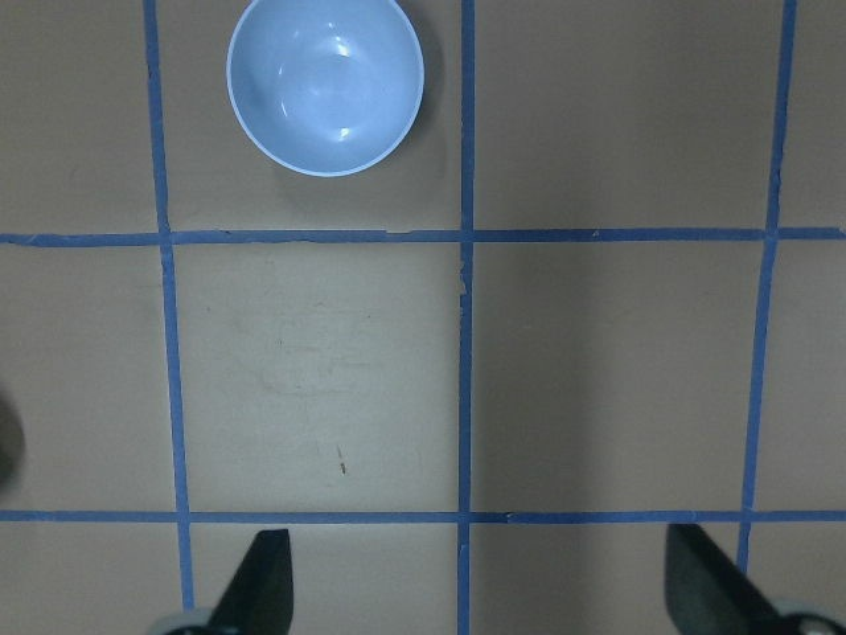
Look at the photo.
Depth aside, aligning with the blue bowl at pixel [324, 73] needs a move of 0.09 meters to the left and 0.21 meters up.
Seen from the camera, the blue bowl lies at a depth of 0.46 meters.
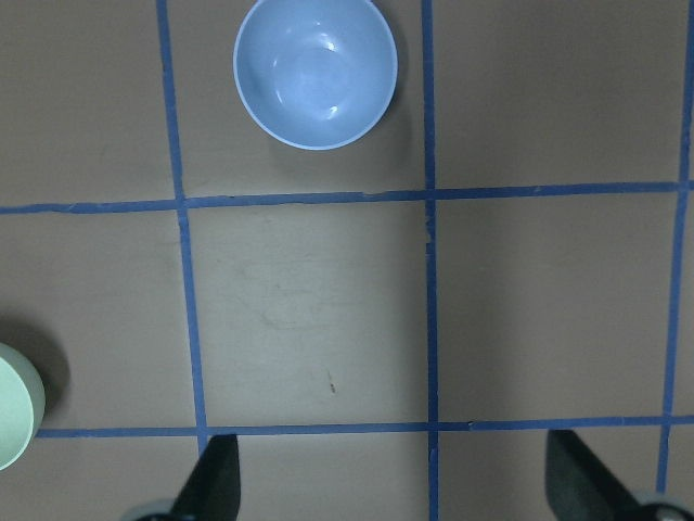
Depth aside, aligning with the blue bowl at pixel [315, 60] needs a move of 0.05 meters to the left and 0.21 meters up.
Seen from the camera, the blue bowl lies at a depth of 0.45 meters.
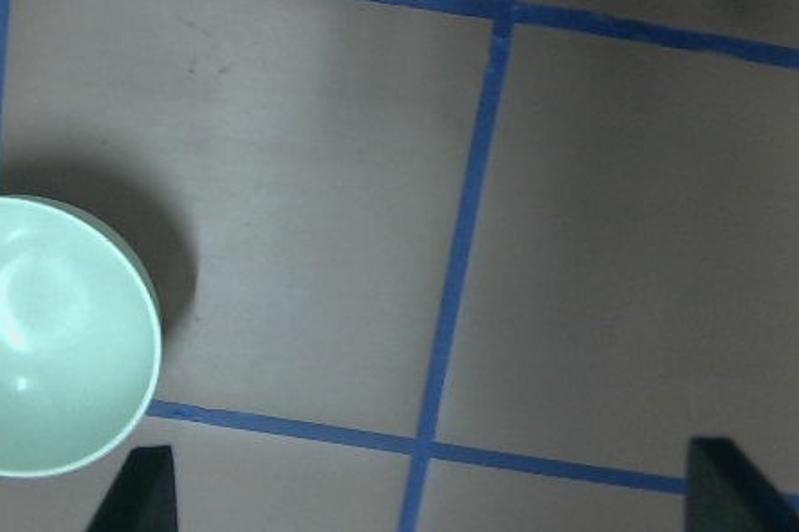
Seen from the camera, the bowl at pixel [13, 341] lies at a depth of 0.43 meters.
